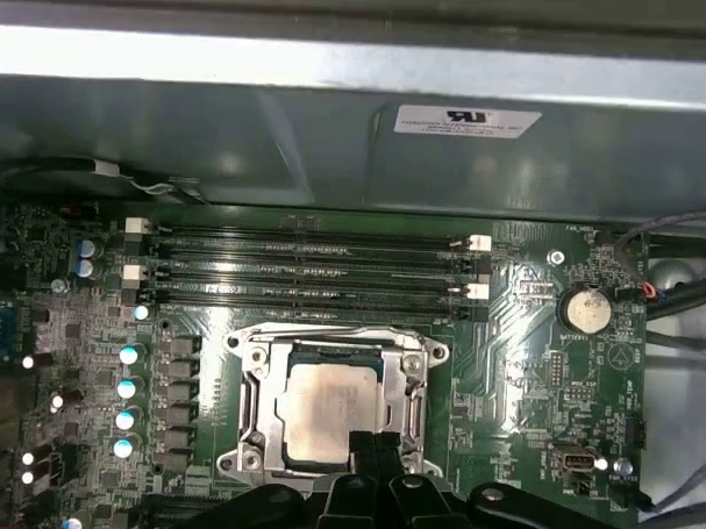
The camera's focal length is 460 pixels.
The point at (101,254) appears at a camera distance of 21.0 centimeters.
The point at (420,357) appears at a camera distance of 20.6 centimeters.
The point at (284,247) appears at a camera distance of 21.1 centimeters.
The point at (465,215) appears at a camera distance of 20.5 centimeters.
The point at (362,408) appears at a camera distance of 20.1 centimeters.
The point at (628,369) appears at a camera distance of 21.2 centimeters.
